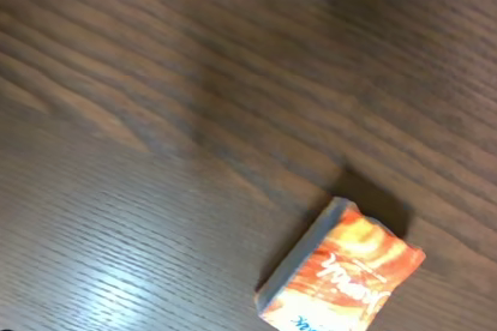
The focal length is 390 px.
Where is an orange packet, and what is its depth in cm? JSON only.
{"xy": [327, 290], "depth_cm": 18.7}
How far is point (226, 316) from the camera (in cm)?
22.8
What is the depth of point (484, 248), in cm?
21.4
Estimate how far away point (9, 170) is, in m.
0.219
